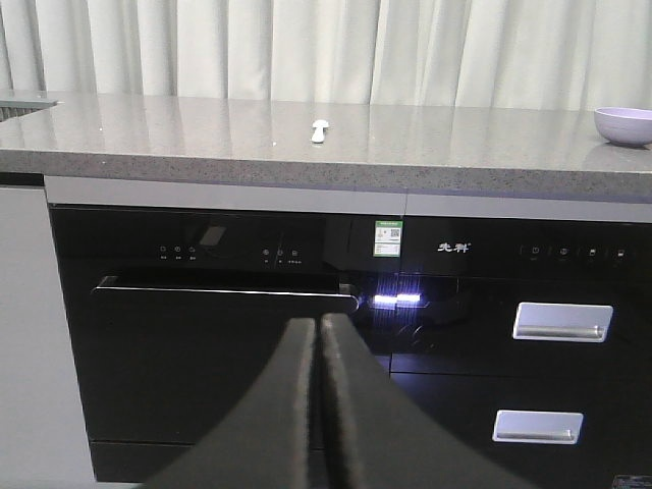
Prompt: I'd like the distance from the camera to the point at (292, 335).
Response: The distance between the camera and the point at (292, 335) comes out to 11 cm.

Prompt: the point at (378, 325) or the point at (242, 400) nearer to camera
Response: Between the point at (378, 325) and the point at (242, 400), the one that comes first in depth is the point at (242, 400).

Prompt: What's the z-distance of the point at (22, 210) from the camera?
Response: From where the picture was taken, the point at (22, 210) is about 83 cm away.

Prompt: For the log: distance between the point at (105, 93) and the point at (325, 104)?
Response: The point at (105, 93) and the point at (325, 104) sit about 61 cm from each other.

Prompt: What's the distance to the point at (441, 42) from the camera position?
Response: In this image, the depth of the point at (441, 42) is roughly 131 cm.

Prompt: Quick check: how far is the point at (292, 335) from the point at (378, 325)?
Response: The real-world distance between the point at (292, 335) and the point at (378, 325) is approximately 83 cm.

